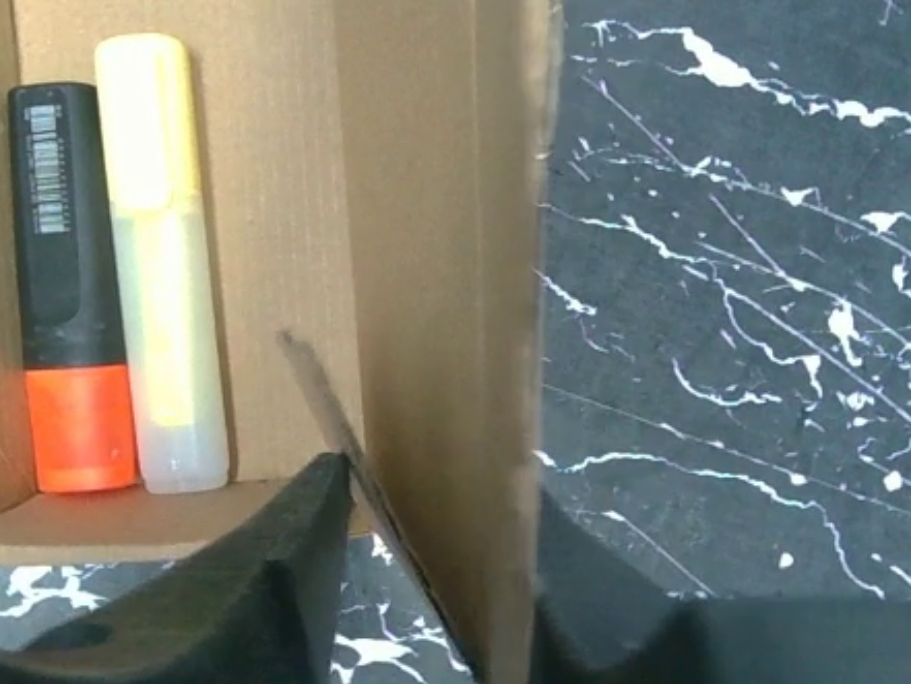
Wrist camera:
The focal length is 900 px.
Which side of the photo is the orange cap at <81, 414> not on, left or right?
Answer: right
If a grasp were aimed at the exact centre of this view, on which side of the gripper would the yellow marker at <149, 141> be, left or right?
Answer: left
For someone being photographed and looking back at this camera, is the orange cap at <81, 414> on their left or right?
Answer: right
